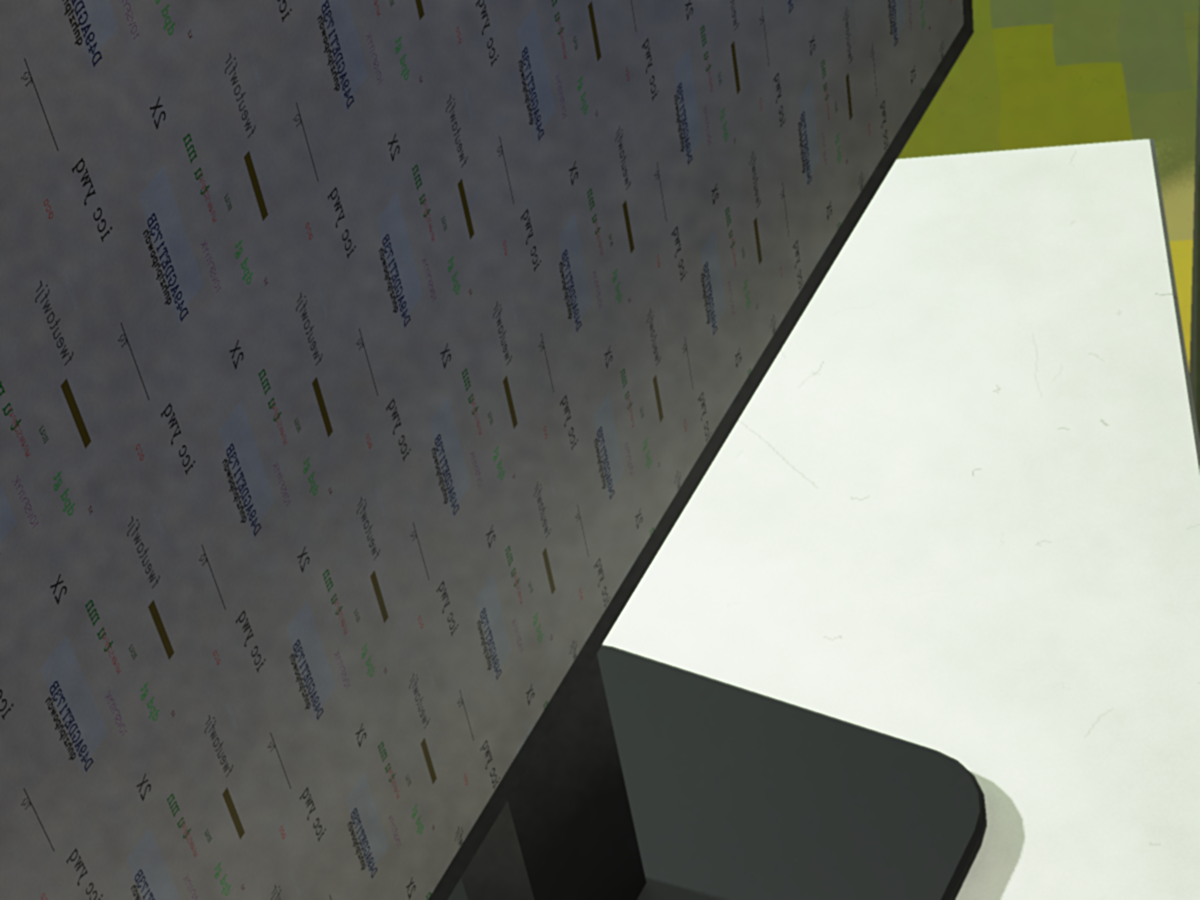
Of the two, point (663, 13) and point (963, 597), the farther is point (963, 597).
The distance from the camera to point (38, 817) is 22.3 inches.
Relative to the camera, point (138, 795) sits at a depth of 23.5 inches.
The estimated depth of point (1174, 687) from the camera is 37.5 inches.
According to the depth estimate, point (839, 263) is 43.5 inches from the camera.
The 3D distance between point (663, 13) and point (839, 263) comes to 15.1 inches.
